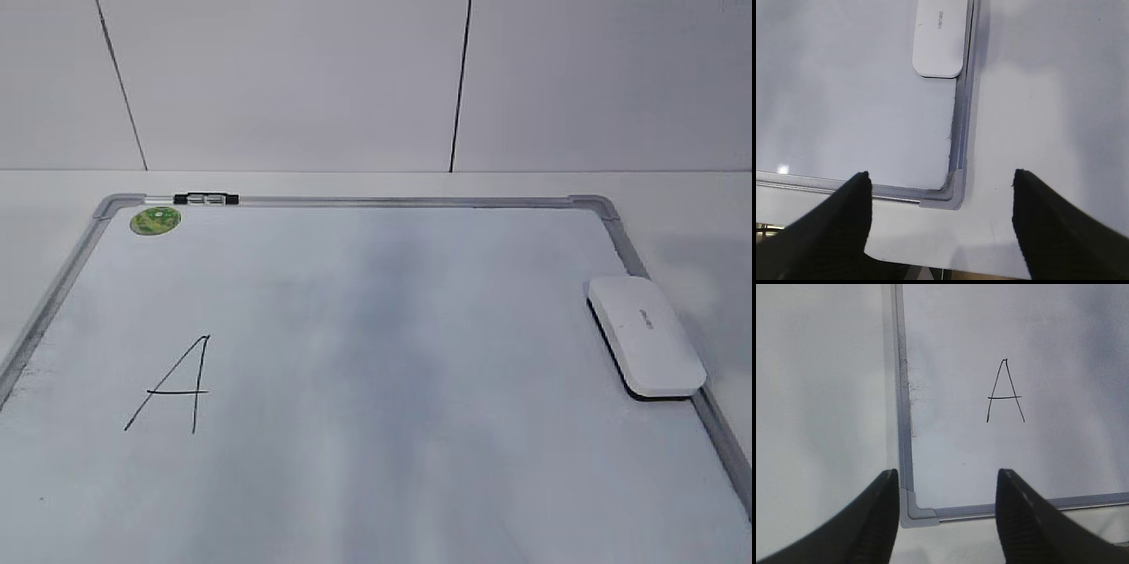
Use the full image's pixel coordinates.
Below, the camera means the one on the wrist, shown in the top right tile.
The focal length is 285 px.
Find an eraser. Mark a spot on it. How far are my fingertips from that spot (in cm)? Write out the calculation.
Where the fingertips would meet: at (941, 189), depth ≈ 12.1 cm
Eraser: at (939, 38), depth ≈ 34.3 cm
Ahead = object depth - fingertip depth = 34.3 - 12.1 = 22.2 cm
Right of the fingertips ≈ -0.4 cm
Down from the fingertips ≈ -13.4 cm
Straight-line distance = sqrt(ahead^2 + right^2 + down^2) = sqrt(22.2^2 + (-0.4)^2 + (-13.4)^2) = 25.9 cm
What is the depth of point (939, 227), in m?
0.339
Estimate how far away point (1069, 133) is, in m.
0.350
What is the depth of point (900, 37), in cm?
38.2
